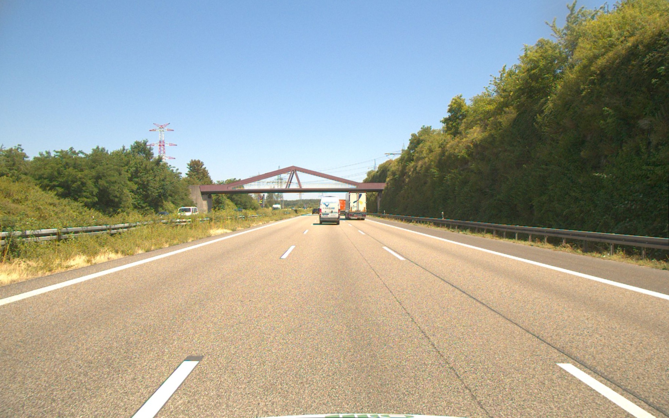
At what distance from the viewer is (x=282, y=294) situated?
1020cm

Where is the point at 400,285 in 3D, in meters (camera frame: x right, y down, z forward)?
(1.22, 1.53, 11.29)

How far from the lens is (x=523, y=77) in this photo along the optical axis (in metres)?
37.3

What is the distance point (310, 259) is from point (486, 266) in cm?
515

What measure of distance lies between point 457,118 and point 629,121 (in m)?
40.0

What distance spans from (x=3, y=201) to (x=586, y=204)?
6116cm

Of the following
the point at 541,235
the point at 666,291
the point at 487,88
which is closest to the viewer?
the point at 666,291

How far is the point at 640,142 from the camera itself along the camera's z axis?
23085 mm

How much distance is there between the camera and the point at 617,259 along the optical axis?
1761cm

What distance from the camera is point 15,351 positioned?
594 centimetres

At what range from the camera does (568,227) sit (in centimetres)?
2785

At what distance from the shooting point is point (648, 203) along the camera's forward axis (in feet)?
70.3

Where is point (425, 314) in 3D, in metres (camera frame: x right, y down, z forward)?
(1.25, 1.51, 8.21)

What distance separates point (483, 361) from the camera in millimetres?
5857

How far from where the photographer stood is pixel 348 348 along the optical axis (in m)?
6.16

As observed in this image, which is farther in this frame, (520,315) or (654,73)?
(654,73)

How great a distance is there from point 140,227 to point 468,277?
15.4 meters

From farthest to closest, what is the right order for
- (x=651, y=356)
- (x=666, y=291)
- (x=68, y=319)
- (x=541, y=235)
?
(x=541, y=235), (x=666, y=291), (x=68, y=319), (x=651, y=356)

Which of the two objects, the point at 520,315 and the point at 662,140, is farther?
the point at 662,140

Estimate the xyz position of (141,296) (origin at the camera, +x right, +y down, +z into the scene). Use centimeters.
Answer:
(-340, 149, 965)

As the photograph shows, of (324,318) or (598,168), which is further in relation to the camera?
(598,168)

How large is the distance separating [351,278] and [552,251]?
11.5 metres

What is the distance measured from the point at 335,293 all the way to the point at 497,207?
1308 inches
